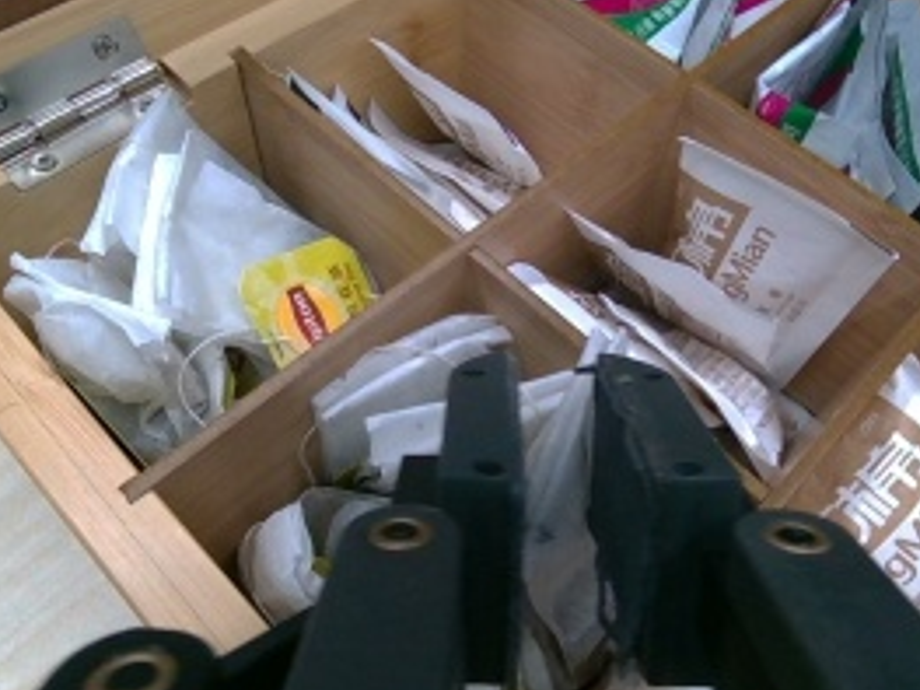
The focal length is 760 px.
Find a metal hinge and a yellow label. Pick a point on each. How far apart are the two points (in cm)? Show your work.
Metal hinge: pixel (57, 110), depth ~ 15.1 cm
Yellow label: pixel (306, 288), depth ~ 14.9 cm
Offset in the image plane ~ 6.2 cm
Depth offset = 15.1 - 14.9 = 0.2 cm
Total distance = sqrt(offset in the image plane**2 + depth offset**2) = sqrt(6.2**2 + 0.2**2) = 6.2 cm
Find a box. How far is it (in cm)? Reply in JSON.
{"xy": [480, 19], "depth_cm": 19.8}
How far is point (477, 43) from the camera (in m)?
0.203
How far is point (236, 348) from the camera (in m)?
0.144
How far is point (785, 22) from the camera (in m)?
0.183
